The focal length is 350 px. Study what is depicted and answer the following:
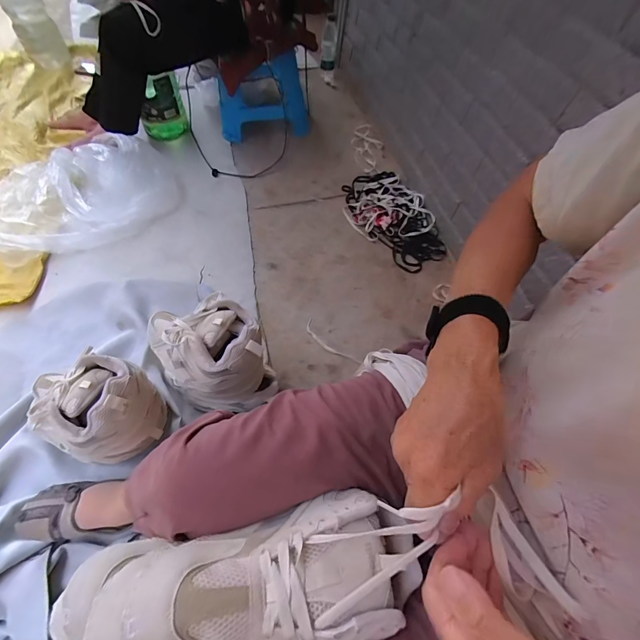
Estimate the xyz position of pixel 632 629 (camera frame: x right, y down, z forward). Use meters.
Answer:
(0.193, 0.191, 0.224)

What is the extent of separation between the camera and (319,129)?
1.374 metres

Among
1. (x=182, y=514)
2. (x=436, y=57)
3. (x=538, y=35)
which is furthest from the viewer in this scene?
(x=436, y=57)

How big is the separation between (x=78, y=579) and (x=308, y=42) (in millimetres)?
1390

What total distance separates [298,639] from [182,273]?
0.844m

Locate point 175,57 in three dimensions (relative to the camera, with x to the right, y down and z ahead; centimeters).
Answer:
(-43.8, -79.2, 101.6)

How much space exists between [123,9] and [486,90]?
0.957 meters

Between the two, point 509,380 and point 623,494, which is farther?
point 509,380

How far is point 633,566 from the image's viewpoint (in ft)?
0.726

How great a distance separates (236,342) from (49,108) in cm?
153.7

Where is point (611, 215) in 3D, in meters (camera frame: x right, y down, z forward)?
(0.198, -0.071, 0.240)

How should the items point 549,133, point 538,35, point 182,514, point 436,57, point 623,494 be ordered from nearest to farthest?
point 623,494 < point 182,514 < point 549,133 < point 538,35 < point 436,57

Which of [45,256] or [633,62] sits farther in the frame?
[45,256]

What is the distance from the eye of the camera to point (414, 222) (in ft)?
3.551

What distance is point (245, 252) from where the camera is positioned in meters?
0.983

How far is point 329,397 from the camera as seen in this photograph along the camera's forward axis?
1.141ft

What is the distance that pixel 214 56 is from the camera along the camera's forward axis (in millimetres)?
1085

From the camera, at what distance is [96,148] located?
102.4cm

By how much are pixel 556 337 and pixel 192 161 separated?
120.4 centimetres

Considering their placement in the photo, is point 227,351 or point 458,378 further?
point 227,351

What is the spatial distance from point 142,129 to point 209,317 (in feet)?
3.553

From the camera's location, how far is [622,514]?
0.221 metres

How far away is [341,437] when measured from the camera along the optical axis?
317 mm
